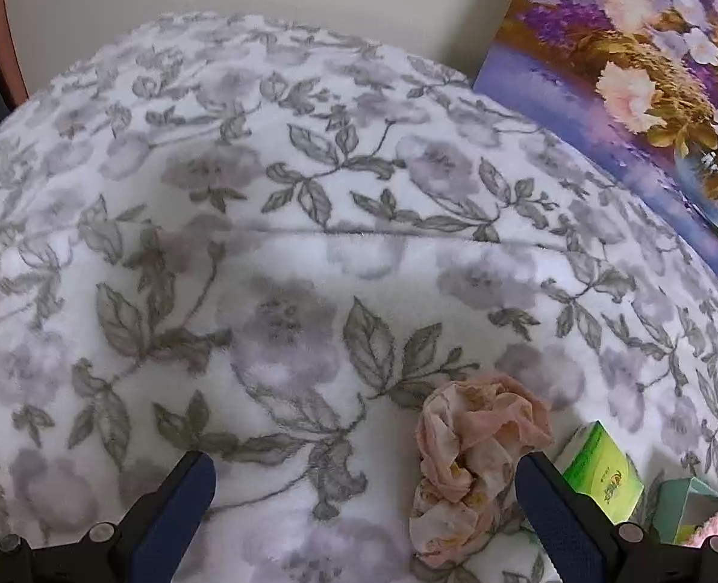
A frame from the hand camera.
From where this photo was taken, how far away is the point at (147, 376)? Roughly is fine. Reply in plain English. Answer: About 168 mm.
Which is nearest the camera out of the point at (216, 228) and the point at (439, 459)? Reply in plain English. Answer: the point at (439, 459)
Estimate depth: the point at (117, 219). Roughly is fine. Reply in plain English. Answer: Estimated at 212 mm.
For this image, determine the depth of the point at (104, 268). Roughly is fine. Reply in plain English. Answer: The point at (104, 268) sits about 192 mm away.
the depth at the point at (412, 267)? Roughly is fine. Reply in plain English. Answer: The point at (412, 267) sits about 217 mm away.
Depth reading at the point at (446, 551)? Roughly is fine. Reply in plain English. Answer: It's 136 mm away.
